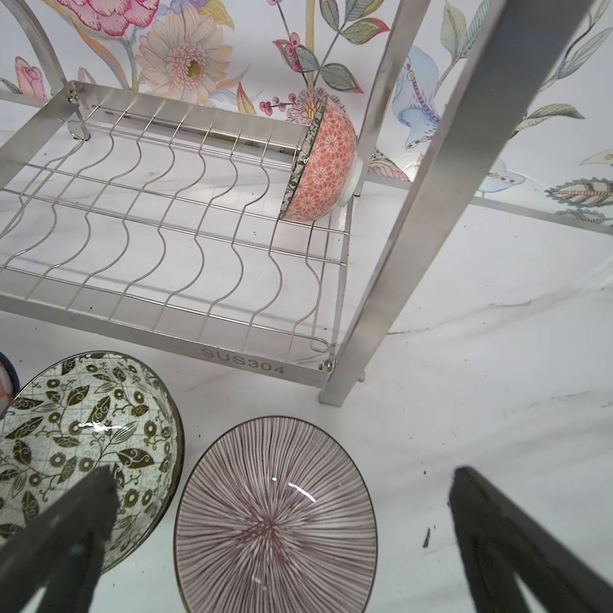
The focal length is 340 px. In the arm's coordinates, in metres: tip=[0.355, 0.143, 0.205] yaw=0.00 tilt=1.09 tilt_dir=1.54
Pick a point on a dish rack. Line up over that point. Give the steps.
Dish rack: at (120, 233)
Where the gripper would land: (262, 524)
Gap right in the picture ≈ -0.164 m
Gap up in the picture ≈ 0.263 m
Picture right, in the arm's axes = (cos(yaw), sin(yaw)) = (cos(0.00), sin(0.00)) = (1.000, 0.000)
Picture up, in the arm's axes = (-sin(yaw), cos(yaw)) = (0.000, 1.000)
Move = gap right * picture right + gap up * picture up = -0.164 * (1.000, 0.000) + 0.263 * (0.000, 1.000) = (-0.164, 0.263) m
Goal = tip + move = (0.355, 0.143) + (-0.164, 0.263) = (0.191, 0.406) m
Length of the move = sqrt((-0.164)^2 + 0.263^2) = 0.310 m
Lined up before moving (within 0.02 m)? 0.310 >= 0.02, so no
